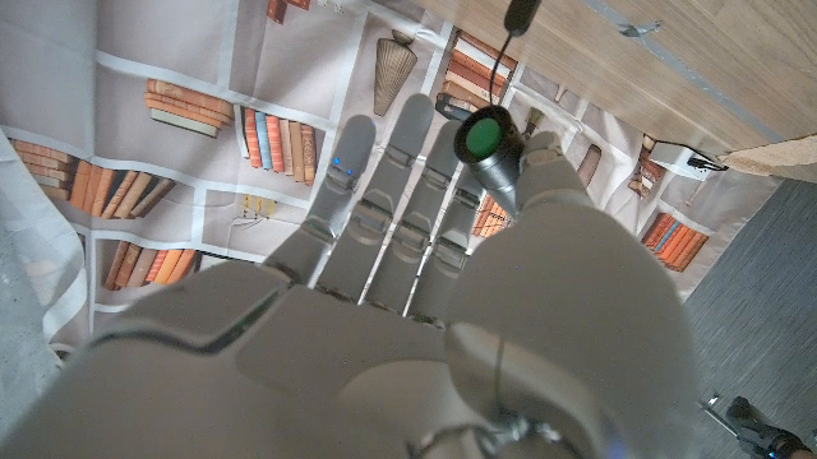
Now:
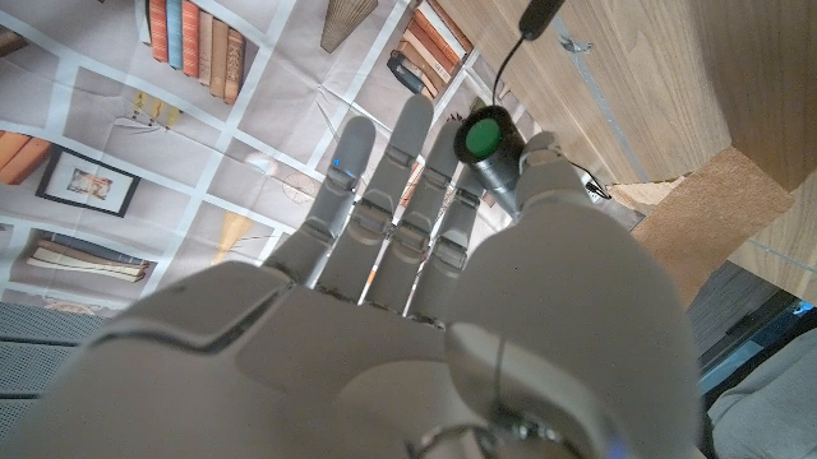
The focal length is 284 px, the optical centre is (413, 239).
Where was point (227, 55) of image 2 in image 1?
[303, 146]
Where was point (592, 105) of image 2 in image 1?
[676, 78]
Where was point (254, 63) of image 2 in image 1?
[323, 145]
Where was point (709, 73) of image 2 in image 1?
out of view
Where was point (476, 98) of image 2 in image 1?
[531, 110]
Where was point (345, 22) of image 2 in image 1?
[391, 85]
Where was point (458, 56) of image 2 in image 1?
[504, 76]
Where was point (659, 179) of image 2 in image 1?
[800, 134]
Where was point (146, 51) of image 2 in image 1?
[246, 163]
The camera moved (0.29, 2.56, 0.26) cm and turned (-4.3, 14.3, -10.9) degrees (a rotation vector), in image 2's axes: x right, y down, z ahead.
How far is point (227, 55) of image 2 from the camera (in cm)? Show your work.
In image 1: (303, 146)
Lens distortion: small, but non-square pixels can throw off triangulation
Depth by eye ≈ 47.0 cm
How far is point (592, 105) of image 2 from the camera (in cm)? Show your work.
In image 1: (676, 78)
Lens distortion: small, but non-square pixels can throw off triangulation
Depth by eye ≈ 45.9 cm
